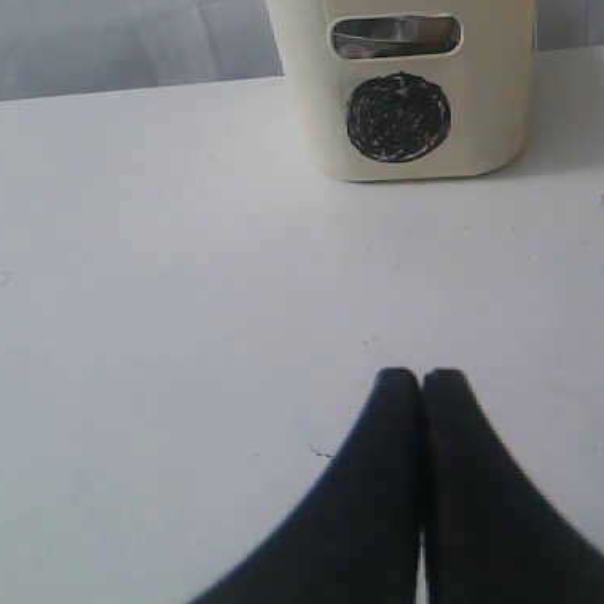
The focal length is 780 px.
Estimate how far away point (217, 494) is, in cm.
32.1
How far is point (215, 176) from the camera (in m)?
0.57
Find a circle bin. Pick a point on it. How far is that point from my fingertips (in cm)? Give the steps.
Where the fingertips would meet: pixel (420, 425), depth ≈ 12.0 cm
Circle bin: pixel (442, 112), depth ≈ 48.9 cm
Forward = object depth - fingertip depth = 48.9 - 12.0 = 36.9 cm
Right of the fingertips ≈ 1.9 cm
Down from the fingertips ≈ -9.7 cm
Total distance = √(forward² + right² + down²) = √(36.9² + 1.9² + (-9.7)²) = 38.2 cm
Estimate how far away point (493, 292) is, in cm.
41.9
